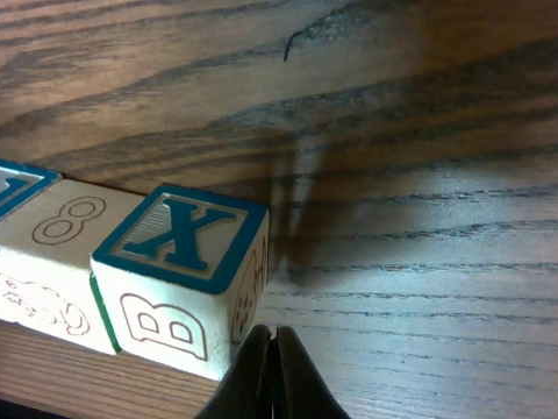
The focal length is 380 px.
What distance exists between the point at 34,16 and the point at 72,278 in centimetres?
5.8

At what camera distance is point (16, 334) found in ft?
0.587

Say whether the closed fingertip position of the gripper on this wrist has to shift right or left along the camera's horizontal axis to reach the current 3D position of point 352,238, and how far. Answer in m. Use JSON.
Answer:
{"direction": "right", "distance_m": 0.020}

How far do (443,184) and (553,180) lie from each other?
1.9 centimetres

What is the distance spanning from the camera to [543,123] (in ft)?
0.214

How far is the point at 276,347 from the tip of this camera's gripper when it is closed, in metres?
0.012

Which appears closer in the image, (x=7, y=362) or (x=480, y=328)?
(x=480, y=328)

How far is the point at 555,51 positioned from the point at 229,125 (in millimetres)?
59

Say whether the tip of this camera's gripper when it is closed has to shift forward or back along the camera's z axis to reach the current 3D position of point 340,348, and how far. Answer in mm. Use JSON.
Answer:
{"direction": "forward", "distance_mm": 20}

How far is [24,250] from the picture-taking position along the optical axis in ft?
0.277

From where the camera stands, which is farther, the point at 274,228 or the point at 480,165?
the point at 274,228

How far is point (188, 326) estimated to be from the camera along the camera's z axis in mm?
79

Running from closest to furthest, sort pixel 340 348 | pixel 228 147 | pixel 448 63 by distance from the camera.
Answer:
1. pixel 448 63
2. pixel 228 147
3. pixel 340 348

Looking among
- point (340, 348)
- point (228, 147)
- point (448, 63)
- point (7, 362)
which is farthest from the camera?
point (7, 362)

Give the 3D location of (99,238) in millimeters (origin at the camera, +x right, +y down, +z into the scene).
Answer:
(-43, 7, 89)

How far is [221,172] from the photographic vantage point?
90 mm

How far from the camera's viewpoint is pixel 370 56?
0.219 feet

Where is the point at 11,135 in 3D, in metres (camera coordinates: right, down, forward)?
(-0.075, -0.021, 0.103)

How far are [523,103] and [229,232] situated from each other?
61 millimetres

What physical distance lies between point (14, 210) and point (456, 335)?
11.8cm

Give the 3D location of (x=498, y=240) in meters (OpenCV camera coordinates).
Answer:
(0.046, 0.006, 0.080)

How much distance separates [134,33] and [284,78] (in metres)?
0.032

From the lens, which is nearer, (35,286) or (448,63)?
(448,63)

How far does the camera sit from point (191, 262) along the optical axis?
3.08 inches

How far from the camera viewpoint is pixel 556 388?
100 millimetres

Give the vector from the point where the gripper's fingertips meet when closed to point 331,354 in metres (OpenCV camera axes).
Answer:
(0.019, 0.011, 0.023)

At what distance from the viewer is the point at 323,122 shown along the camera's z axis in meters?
0.076
